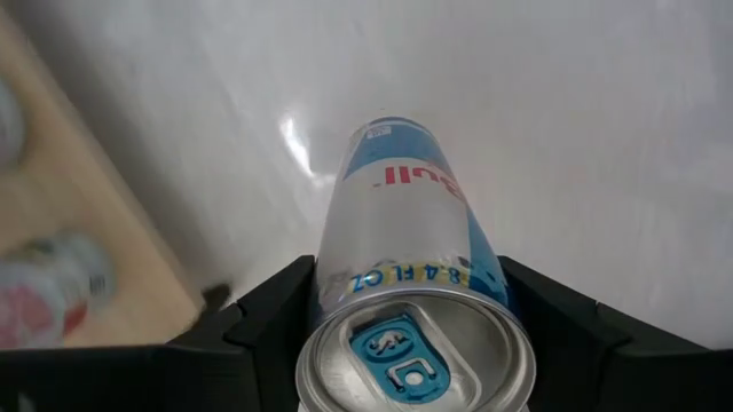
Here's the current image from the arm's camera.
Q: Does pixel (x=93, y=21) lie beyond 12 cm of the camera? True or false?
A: True
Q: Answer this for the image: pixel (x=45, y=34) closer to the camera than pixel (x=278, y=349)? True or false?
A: False
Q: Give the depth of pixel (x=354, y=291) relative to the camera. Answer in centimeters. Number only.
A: 7.4
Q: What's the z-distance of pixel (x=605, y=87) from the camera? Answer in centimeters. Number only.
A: 20.1
